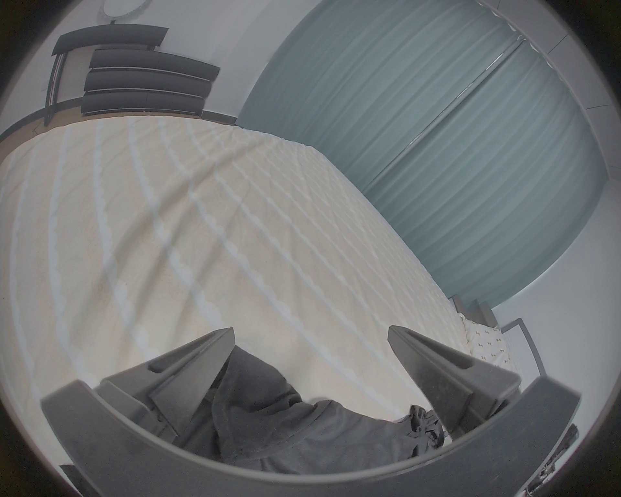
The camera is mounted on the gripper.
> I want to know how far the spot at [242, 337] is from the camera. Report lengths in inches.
Approximately 6.5 in
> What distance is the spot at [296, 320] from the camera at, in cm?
Approximately 22.1 cm
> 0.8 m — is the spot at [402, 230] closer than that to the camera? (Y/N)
N
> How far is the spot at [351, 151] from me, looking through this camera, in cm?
Approximately 125.0 cm
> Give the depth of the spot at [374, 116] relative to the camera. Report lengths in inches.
Approximately 41.8 in
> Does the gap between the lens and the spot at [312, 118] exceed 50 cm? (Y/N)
Y
